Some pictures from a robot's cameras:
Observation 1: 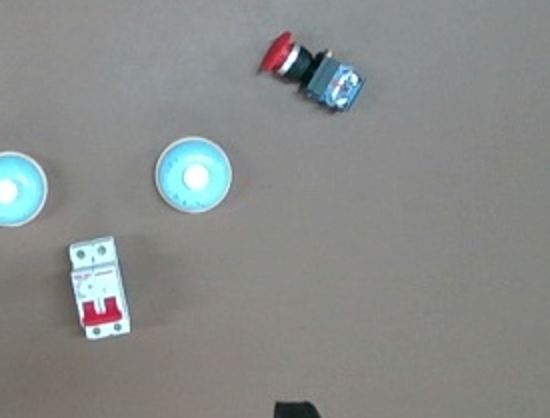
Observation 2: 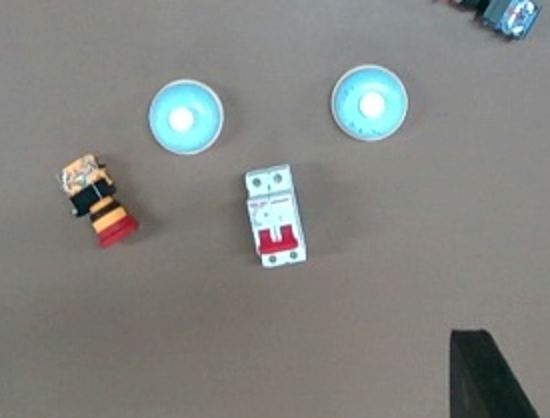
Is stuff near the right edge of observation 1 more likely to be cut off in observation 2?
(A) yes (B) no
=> (A)
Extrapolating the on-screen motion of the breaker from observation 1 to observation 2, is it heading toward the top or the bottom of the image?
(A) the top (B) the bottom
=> (A)
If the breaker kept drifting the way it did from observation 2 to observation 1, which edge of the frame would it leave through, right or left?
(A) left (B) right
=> (A)
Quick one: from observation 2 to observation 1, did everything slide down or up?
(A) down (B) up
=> (A)
